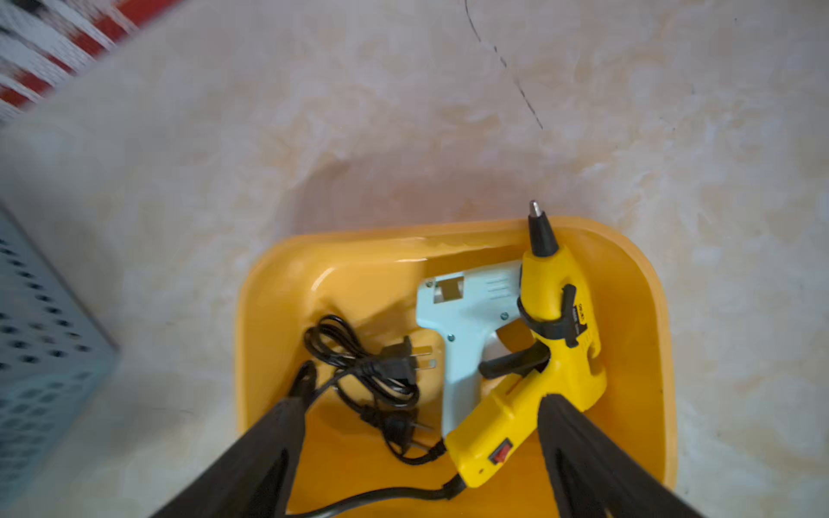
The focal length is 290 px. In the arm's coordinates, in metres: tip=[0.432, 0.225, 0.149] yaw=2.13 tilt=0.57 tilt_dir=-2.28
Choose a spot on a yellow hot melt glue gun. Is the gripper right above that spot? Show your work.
Yellow hot melt glue gun: pixel (506, 426)
Where the gripper would land: (447, 346)
Error right in the image ≈ 0.036 m
Error up in the image ≈ -0.034 m
Image right, in the arm's axes = (cos(yaw), sin(yaw)) = (cos(2.13), sin(2.13)) = (-0.531, 0.848)
Image up, in the arm's axes = (-sin(yaw), cos(yaw)) = (-0.848, -0.531)
Move = error right × image right + error up × image up = 0.036 × (-0.531, 0.848) + (-0.034) × (-0.848, -0.531) = (0.010, 0.049) m
Goal = tip + move = (0.432, 0.225) + (0.010, 0.049) = (0.442, 0.274) m
Length of the move = √(0.010² + 0.049²) = 0.050 m
Lined up (within 0.02 m)? 0.050 ≥ 0.02, so no
